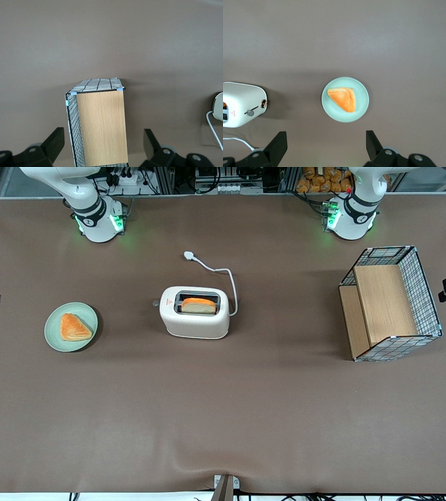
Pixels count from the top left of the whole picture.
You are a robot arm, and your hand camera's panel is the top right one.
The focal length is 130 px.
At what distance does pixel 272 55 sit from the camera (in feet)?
1.92

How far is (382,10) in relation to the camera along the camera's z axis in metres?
0.51

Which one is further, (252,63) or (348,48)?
(252,63)

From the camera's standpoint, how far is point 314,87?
1.950 ft

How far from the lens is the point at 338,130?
62.5 centimetres

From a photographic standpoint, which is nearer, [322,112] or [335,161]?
[322,112]

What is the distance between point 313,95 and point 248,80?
30.9cm

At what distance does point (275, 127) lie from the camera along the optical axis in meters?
0.65

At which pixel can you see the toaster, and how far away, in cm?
(240, 100), 47.8 cm

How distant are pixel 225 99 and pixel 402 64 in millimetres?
675

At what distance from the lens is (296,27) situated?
1.810 feet

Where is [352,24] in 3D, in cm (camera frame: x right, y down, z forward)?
(6.6, -23.6, 52.9)

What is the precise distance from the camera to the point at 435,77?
0.54m

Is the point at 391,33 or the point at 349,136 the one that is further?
the point at 349,136

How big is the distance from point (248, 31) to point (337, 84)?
446mm

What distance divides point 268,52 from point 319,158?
0.56 metres

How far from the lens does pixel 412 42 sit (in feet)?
1.72

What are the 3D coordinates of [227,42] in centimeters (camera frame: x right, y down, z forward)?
(-48.2, -18.3, 59.1)
